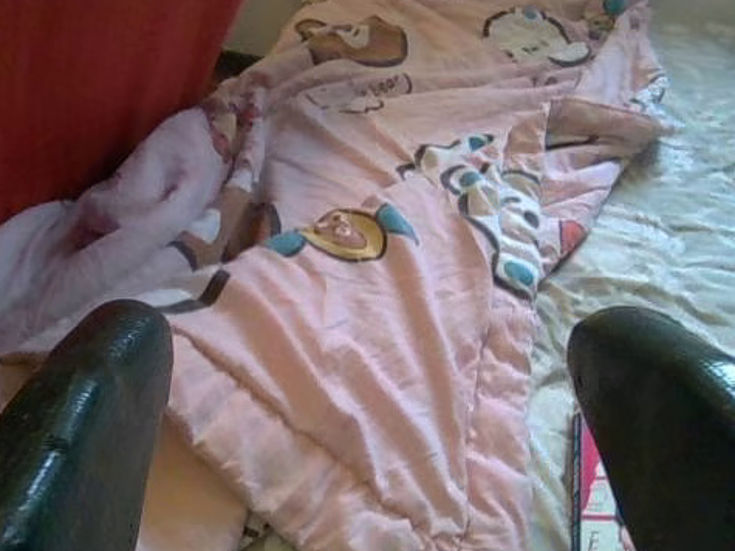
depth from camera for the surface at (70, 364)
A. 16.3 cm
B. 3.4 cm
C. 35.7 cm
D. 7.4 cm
D. 7.4 cm
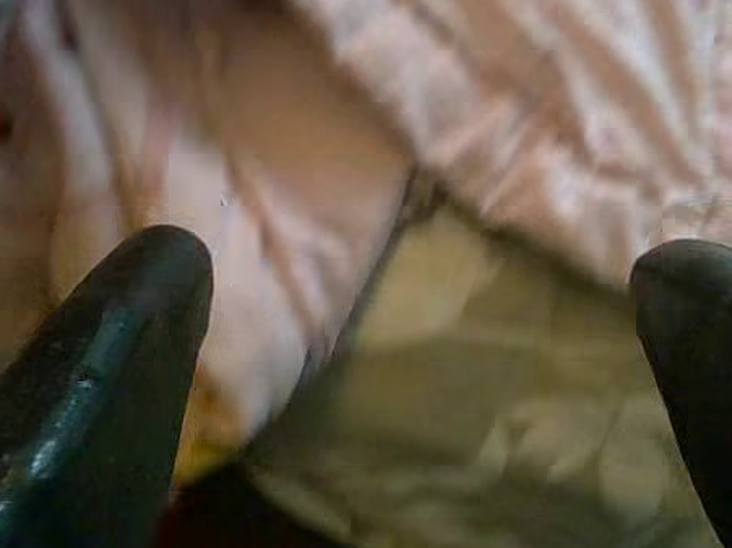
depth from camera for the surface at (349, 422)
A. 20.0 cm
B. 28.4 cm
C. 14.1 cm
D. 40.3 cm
B. 28.4 cm
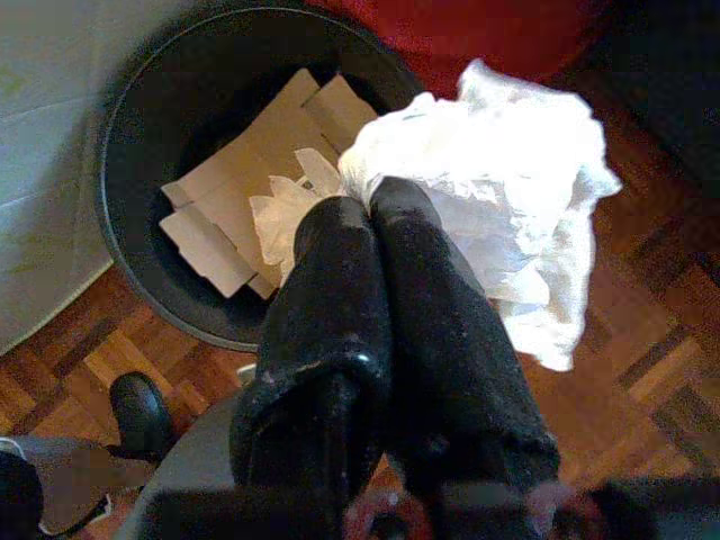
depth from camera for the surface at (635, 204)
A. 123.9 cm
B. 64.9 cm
B. 64.9 cm
